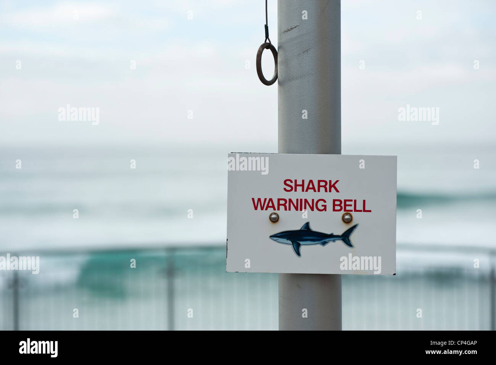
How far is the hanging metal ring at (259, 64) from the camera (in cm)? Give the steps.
Endpoints: (267, 42), (267, 85)
Actual size ≈ 15.5 cm
Size in the image = 85 − 42 = 43 px
Focal length ≈ 510 px
Depth = focal length × actual size ÷ size in the image = 510 × 15.5 ÷ 43 = 183.8 cm
